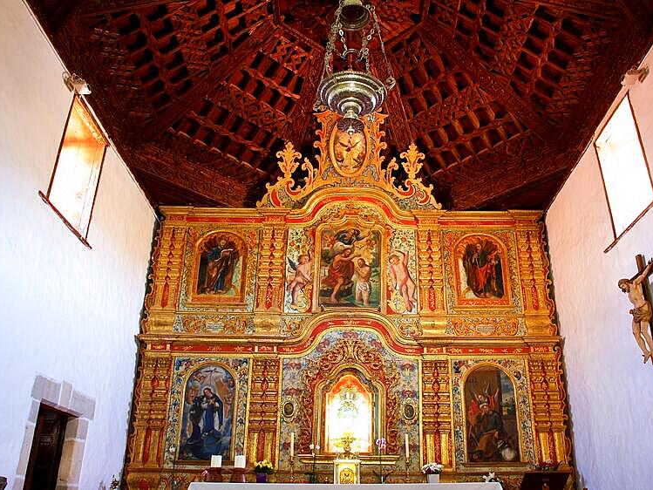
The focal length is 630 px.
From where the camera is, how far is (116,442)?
10.4m

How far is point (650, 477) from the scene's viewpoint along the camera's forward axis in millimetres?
7705

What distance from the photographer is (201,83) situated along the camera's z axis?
1086 centimetres

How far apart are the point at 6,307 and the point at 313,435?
538 centimetres

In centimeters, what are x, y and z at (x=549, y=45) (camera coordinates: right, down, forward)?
(344, -307, 950)

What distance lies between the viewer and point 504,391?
10828mm

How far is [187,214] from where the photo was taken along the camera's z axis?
12487 mm

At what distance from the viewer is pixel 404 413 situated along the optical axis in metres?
10.8

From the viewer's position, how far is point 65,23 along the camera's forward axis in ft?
27.4

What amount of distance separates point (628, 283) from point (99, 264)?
25.2ft

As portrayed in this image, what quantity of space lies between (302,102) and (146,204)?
3553mm

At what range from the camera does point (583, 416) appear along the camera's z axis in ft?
32.7

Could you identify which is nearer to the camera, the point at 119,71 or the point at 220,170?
the point at 119,71

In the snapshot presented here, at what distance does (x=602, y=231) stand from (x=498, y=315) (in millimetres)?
2778

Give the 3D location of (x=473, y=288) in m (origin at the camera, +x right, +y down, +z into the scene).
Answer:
(2.79, 0.82, 11.74)

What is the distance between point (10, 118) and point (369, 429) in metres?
7.19

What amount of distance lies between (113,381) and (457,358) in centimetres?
583

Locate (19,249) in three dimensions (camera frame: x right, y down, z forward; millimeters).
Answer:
(-3573, 56, 7503)

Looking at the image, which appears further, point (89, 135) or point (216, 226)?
point (216, 226)

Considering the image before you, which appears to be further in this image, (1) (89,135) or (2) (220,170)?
(2) (220,170)

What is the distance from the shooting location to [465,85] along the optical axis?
1150cm
